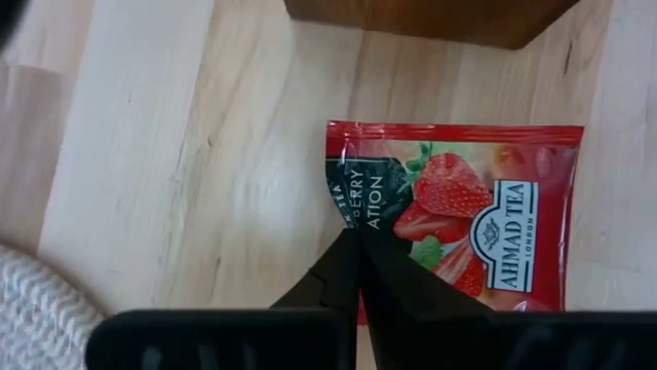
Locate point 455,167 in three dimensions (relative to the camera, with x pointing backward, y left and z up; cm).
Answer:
(-8.6, -3.2, 0.5)

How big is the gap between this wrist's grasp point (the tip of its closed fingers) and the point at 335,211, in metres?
0.023

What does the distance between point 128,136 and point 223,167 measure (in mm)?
29

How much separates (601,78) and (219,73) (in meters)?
0.101

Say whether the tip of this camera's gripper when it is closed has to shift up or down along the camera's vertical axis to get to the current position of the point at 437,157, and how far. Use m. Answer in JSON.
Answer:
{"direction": "up", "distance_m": 0.027}

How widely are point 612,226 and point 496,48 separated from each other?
57 millimetres

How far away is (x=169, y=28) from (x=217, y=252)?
64mm

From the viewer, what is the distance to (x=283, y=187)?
3.66 inches

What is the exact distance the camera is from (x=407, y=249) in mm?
89

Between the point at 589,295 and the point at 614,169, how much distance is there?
0.035 m

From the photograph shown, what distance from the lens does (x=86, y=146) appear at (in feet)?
0.313

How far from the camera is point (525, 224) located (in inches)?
3.35

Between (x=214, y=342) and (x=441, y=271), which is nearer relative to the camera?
(x=214, y=342)

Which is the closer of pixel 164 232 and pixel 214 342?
pixel 214 342

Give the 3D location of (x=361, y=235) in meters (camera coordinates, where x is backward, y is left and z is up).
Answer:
(-0.090, -0.009, -0.013)

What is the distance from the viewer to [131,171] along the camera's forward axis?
9.5 centimetres

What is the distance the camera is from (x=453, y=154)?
0.086 metres

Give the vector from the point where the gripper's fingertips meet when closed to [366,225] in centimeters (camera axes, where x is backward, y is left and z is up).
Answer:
(2.0, 0.0, 0.9)

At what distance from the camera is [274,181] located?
9.3 centimetres

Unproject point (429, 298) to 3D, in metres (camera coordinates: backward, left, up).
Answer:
(-0.063, -0.019, -0.021)

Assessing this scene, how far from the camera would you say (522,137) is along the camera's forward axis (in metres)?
0.086

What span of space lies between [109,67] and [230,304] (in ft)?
0.249

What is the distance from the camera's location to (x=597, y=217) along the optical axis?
0.088m

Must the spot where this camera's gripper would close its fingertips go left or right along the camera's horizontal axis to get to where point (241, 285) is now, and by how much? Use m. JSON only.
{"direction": "left", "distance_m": 0.036}
